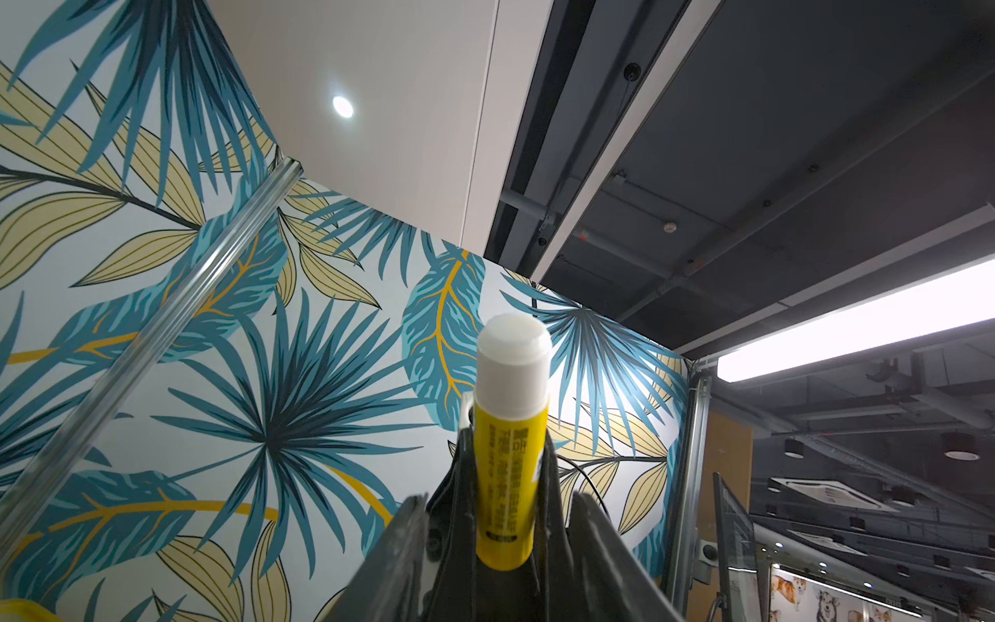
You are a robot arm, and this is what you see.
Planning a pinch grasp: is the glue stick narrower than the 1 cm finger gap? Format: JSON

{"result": false}

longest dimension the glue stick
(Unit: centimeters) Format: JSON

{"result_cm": 8.6}

